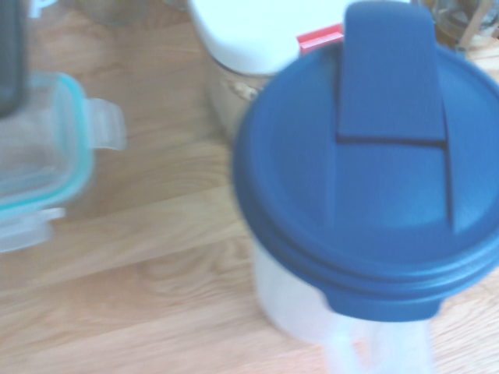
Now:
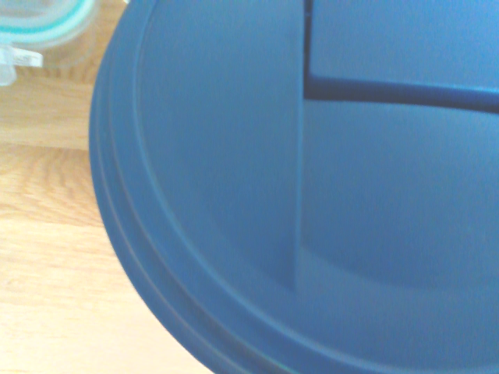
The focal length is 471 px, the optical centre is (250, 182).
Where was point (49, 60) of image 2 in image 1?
[69, 208]
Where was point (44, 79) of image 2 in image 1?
[68, 225]
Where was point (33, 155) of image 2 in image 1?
[80, 284]
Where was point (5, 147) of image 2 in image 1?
[56, 286]
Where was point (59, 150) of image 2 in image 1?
[99, 274]
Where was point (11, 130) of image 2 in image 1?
[57, 271]
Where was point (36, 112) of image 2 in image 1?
[72, 251]
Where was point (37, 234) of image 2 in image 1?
[104, 344]
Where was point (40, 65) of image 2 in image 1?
[63, 215]
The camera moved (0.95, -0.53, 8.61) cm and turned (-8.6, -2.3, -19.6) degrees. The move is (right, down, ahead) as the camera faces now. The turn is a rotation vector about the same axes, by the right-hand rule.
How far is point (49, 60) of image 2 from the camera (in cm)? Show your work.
Match in image 1: (69, 208)
Lens distortion: small
Corrected for the turn = (69, 208) rotated by (8.6, 2.3, 19.6) degrees = (102, 80)
Disparity in x = 102 - 49 = 53 px
Pixels from centre = 102 - 250 = -148 px
Depth = (focal length * move right - pixels from centre * move ahead) / disparity = (471 * 0.95 - (-148) * 8.61) / 53 = (447.45 - (-1274.28)) / 53 = 1721.73 / 53 = 32.5 cm
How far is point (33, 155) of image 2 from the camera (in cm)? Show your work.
Match in image 1: (80, 284)
Lens distortion: small
Corrected for the turn = (80, 284) rotated by (8.6, 2.3, 19.6) degrees = (91, 155)
Disparity in x = 91 - 33 = 58 px
Pixels from centre = 91 - 250 = -159 px
Depth = (focal length * move right - pixels from centre * move ahead) / disparity = (471 * 0.95 - (-159) * 8.61) / 58 = (447.45 - (-1368.99)) / 58 = 1816.44 / 58 = 31.3 cm
